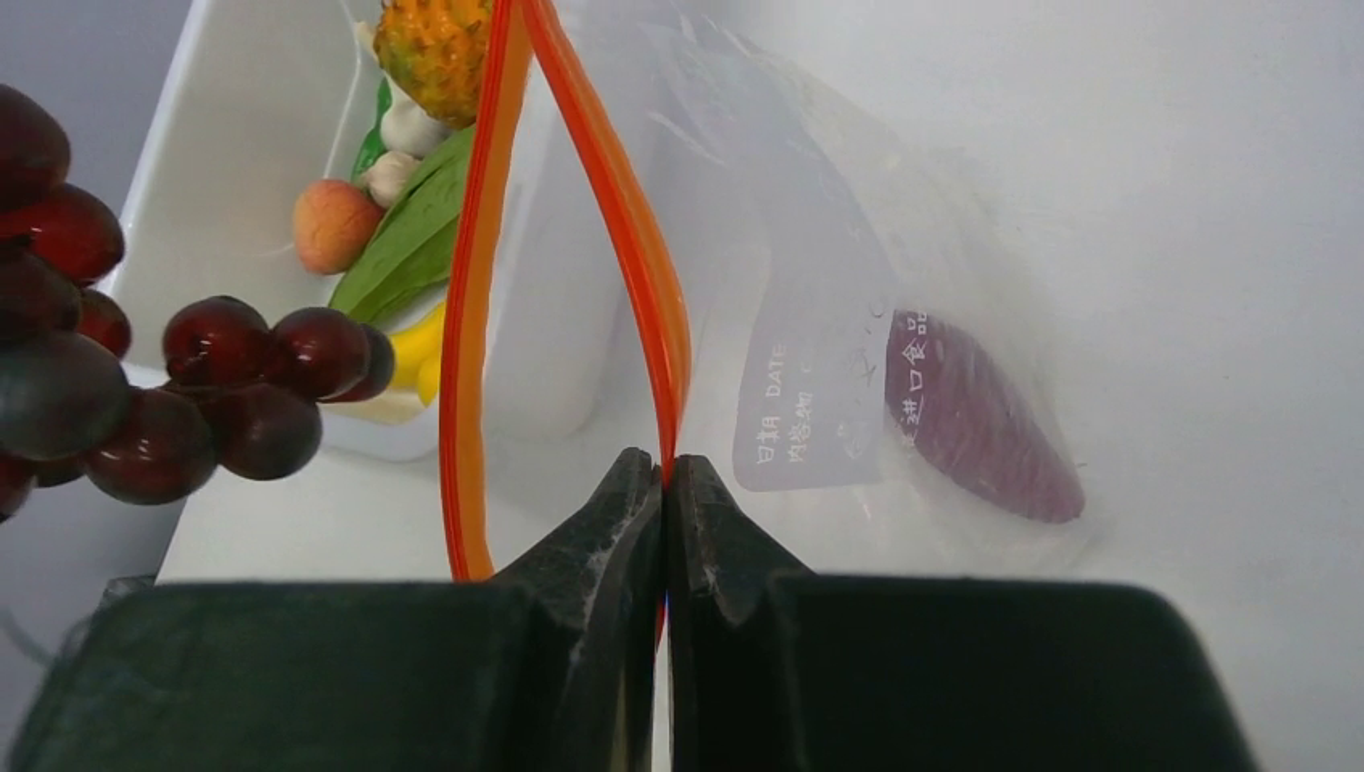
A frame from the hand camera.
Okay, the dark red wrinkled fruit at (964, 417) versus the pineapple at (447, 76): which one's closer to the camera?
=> The dark red wrinkled fruit at (964, 417) and the pineapple at (447, 76) differ in depth, and the closer of them is the dark red wrinkled fruit.
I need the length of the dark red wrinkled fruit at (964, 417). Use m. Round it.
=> From one end to the other, the dark red wrinkled fruit at (964, 417) is roughly 0.12 metres.
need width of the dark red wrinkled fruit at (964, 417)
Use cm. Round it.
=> A grasp on the dark red wrinkled fruit at (964, 417) requires a jaw opening of about 5 centimetres.
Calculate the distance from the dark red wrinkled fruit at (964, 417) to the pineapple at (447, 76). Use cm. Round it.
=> distance from the dark red wrinkled fruit at (964, 417) to the pineapple at (447, 76) is roughly 37 centimetres
